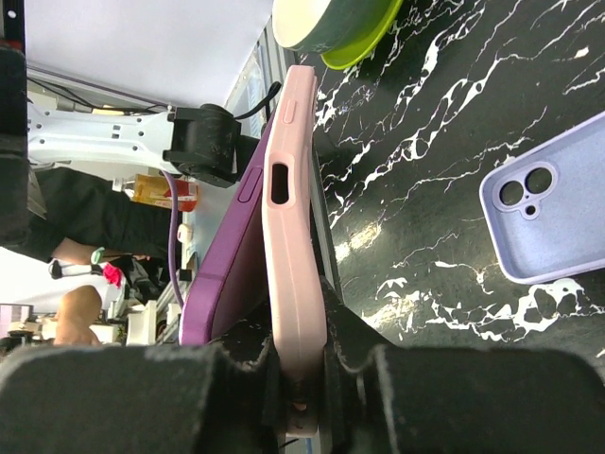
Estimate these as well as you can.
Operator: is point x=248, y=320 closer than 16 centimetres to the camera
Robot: Yes
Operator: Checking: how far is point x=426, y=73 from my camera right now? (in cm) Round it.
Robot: 32
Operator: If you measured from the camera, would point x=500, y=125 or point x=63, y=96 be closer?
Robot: point x=500, y=125
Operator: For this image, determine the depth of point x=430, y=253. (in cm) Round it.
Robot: 29
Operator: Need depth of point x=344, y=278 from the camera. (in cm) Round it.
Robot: 38
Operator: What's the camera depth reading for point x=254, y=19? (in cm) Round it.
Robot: 65
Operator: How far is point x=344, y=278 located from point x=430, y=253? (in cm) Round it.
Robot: 11
